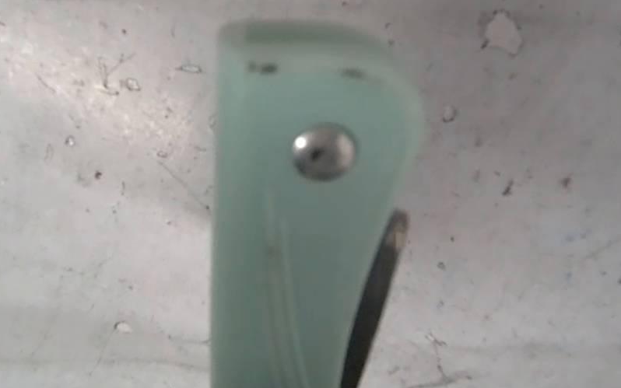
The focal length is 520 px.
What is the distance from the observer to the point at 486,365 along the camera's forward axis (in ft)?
0.484

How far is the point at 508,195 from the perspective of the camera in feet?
0.410

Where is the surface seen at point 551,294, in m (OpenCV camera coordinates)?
(0.060, 0.023, 0.138)

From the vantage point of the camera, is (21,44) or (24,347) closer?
(21,44)

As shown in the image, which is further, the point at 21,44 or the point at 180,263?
the point at 180,263

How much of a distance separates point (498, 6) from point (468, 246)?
53 mm

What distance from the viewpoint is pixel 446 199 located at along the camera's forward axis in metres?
0.125

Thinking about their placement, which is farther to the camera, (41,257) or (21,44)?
(41,257)

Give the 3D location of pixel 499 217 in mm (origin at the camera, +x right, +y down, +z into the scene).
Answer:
(44, 5, 127)

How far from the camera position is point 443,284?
136 millimetres

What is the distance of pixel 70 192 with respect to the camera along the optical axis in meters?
0.121

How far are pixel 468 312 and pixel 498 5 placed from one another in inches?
2.82

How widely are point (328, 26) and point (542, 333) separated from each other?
97 mm

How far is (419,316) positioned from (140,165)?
7.9cm

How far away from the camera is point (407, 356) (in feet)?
0.478

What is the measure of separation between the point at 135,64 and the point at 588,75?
0.096 m

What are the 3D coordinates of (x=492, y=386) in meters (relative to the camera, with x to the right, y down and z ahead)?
(0.049, 0.048, 0.151)

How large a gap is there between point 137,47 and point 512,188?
8.9cm

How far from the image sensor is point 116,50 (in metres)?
0.106

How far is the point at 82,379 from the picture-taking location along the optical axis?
148 mm

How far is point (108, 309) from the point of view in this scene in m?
0.137
